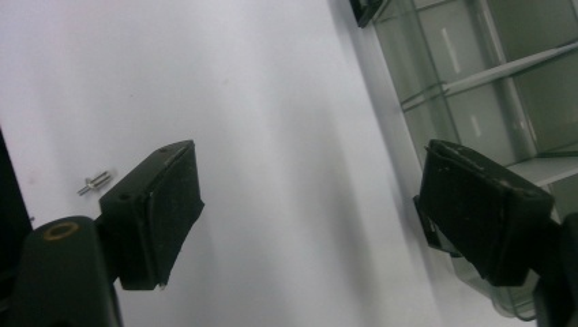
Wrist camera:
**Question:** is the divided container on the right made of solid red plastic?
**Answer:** No, it's clear, not solid red.

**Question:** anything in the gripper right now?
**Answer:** No, the jaws are open with nothing between them.

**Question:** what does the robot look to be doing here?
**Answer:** It's probably picking up small metal hardware to sort into the compartmented bin, though one frame can't confirm that.

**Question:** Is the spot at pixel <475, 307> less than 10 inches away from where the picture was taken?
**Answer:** Yep.

